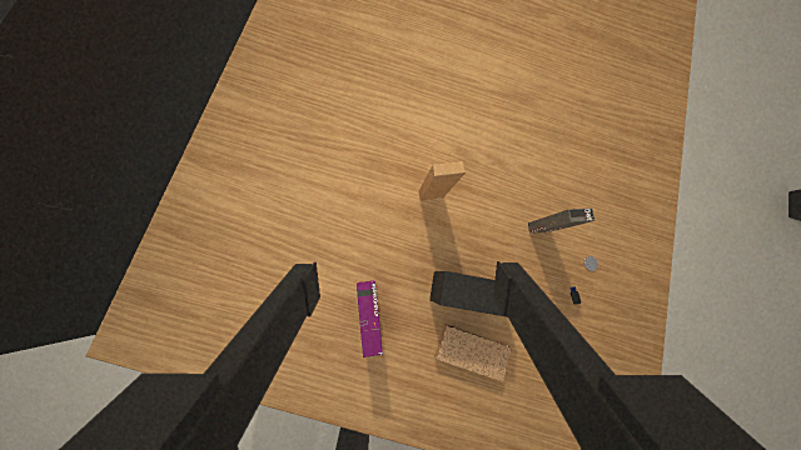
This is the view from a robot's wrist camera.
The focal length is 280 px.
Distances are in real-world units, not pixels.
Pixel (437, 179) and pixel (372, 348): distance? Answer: 20.7 centimetres.
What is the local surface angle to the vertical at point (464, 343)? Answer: 90°.
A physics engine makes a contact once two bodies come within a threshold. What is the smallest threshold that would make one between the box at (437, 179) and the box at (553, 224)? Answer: 13.5 centimetres.
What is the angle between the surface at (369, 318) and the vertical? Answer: 90°.
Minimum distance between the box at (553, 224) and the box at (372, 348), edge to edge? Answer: 24.2 centimetres.
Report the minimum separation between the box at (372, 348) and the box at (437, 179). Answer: 13.3 centimetres.
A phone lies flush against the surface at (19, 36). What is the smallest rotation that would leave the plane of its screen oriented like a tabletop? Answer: 90°.
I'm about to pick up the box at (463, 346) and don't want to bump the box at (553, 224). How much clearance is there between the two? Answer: 16.5 centimetres.
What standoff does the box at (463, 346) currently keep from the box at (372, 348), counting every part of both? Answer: 7.5 centimetres.
